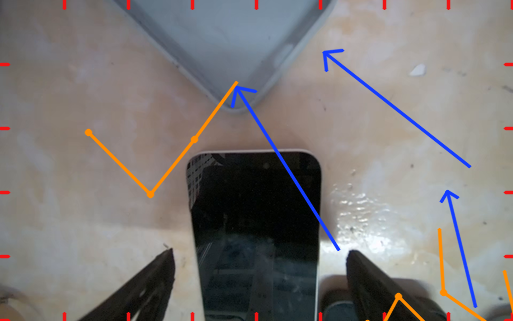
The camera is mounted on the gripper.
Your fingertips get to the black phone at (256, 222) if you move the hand 0 centimeters left, 1 centimeter up and 2 centimeters forward.
